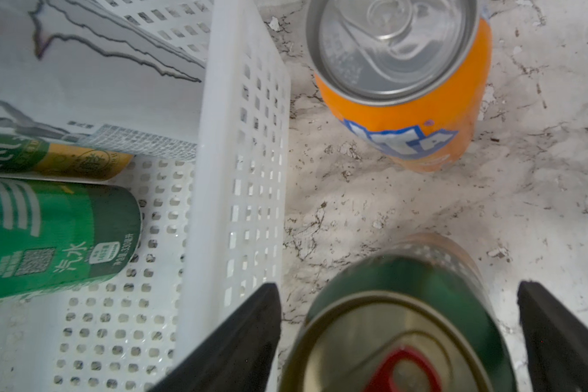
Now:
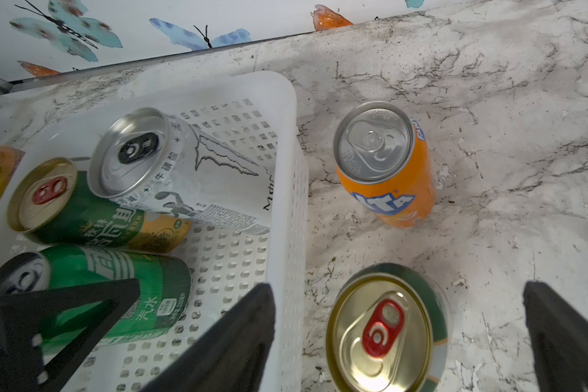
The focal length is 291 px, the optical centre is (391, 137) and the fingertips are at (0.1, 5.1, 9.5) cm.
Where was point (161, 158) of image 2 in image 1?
out of view
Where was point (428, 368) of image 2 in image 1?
out of view
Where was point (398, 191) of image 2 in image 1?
[432, 124]
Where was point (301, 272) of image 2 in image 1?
[278, 223]
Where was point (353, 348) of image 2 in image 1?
out of view
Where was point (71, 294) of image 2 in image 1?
out of view
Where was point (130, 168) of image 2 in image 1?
out of view
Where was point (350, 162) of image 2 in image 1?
[339, 60]
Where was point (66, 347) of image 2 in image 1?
out of view
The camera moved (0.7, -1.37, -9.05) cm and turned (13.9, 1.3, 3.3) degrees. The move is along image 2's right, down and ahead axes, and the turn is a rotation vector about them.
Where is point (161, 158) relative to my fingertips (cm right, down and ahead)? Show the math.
Match in image 1: out of view, so can't triangulate
Depth by eye ≈ 16.8 cm
Right of the camera ≈ -13.4 cm
Down from the camera ≈ 1.1 cm
From the fingertips = (right, down, depth) - fingertips = (-13.4, 1.1, 16.8) - (0.1, 5.1, 9.5) = (-13.5, -4.0, 7.3) cm
Between the fingers? no
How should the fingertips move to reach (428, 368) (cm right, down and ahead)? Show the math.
Match in image 1: out of view, so can't triangulate
Depth by eye ≈ 13.3 cm
Right of the camera ≈ 1.7 cm
Down from the camera ≈ 9.9 cm
From the fingertips = (right, down, depth) - fingertips = (1.7, 9.9, 13.3) - (0.1, 5.1, 9.5) = (1.6, 4.8, 3.8) cm
Between the fingers? no
